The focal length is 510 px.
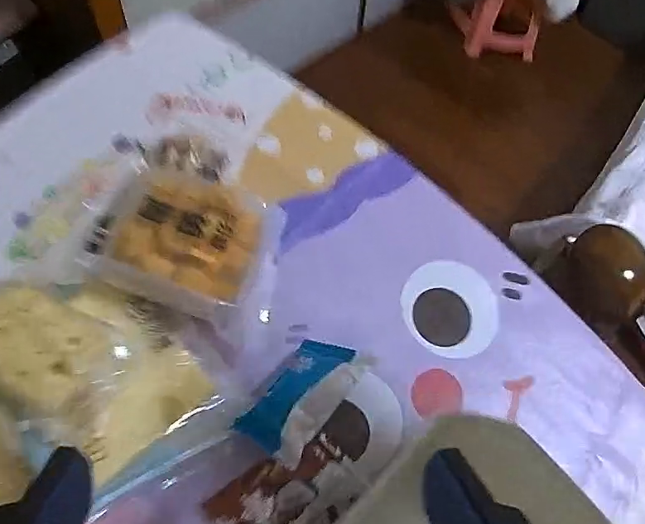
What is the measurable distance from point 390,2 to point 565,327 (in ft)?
4.771

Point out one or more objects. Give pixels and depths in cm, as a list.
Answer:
- cartoon cloth [503,258]: 35.1 cm
- pink stool [499,26]: 150.7 cm
- wooden post [615,266]: 48.2 cm
- brown packet [296,498]: 26.5 cm
- blue-white packet [305,391]: 26.2 cm

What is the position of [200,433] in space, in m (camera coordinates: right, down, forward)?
(-0.069, 0.098, 0.274)

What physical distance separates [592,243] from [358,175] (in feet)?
0.984

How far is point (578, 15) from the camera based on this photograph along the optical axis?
67.17 inches

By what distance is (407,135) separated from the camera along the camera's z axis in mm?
1304

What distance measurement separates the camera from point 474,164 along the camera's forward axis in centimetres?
128.4

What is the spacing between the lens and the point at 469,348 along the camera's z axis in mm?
317

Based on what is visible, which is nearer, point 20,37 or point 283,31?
point 20,37

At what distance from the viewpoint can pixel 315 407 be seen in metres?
0.260

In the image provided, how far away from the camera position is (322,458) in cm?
27.7

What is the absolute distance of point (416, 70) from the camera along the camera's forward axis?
1436mm

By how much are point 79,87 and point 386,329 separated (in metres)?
0.334

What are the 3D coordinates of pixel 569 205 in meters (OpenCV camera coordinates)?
(0.669, -0.165, 1.261)

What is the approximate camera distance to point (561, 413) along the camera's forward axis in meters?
0.302

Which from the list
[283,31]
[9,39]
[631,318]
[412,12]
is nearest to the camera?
[631,318]

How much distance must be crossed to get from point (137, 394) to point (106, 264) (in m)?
0.074

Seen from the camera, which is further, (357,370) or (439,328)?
(439,328)
